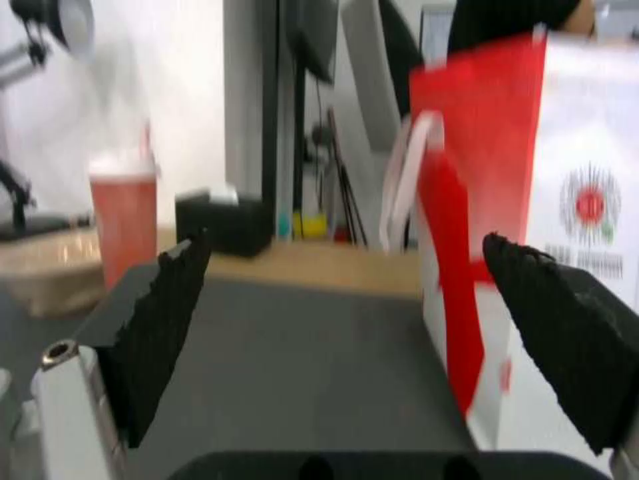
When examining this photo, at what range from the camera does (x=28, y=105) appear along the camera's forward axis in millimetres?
975

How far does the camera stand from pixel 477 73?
29.4 centimetres

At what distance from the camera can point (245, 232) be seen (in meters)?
0.743

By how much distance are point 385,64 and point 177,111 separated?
1.015 m

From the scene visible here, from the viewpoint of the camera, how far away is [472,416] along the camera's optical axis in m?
0.320

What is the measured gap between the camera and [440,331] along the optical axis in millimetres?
373

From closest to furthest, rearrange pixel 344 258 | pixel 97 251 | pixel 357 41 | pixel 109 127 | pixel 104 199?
1. pixel 104 199
2. pixel 97 251
3. pixel 344 258
4. pixel 109 127
5. pixel 357 41

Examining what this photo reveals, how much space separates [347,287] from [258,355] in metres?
0.259

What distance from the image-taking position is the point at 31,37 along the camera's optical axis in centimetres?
74.8

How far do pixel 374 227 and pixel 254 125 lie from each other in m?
2.260

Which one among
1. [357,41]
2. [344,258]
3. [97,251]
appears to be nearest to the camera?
[97,251]

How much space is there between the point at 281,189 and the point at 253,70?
43.8 cm

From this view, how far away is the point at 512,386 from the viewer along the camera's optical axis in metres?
0.282

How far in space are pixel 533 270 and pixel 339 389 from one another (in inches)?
12.99

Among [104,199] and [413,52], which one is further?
[413,52]

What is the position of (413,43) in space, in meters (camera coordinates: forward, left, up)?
(1.783, -0.519, 0.815)

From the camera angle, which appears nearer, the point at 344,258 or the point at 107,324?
the point at 107,324

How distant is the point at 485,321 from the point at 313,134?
2435 millimetres

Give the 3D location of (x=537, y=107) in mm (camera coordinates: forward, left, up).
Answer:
(260, -177, 81)

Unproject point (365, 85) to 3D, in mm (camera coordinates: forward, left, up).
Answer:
(1865, -263, 668)

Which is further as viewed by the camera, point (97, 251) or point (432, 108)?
point (97, 251)

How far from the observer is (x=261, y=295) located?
23.58 inches

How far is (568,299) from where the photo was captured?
3.41 inches
